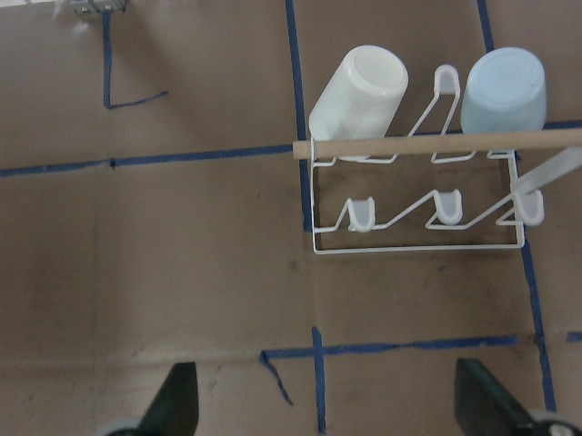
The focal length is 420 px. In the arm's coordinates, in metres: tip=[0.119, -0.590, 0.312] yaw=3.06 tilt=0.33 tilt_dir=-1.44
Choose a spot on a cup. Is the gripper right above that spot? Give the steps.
Cup: at (504, 100)
Where the gripper would land: (327, 335)
Gap right in the picture: about 0.152 m
Gap up in the picture: about 0.190 m
Picture right, in the arm's axes = (cos(yaw), sin(yaw)) = (cos(3.06), sin(3.06)) = (-0.997, 0.082)
Picture up, in the arm's axes = (-sin(yaw), cos(yaw)) = (-0.082, -0.997)
Move = gap right * picture right + gap up * picture up = 0.152 * (-0.997, 0.082) + 0.190 * (-0.082, -0.997) = (-0.167, -0.177) m
Goal = tip + move = (0.119, -0.590) + (-0.167, -0.177) = (-0.048, -0.767) m
Distance to move = sqrt((-0.167)^2 + (-0.177)^2) = 0.243 m
Lined up (within 0.02 m)? 0.243 >= 0.02, so no
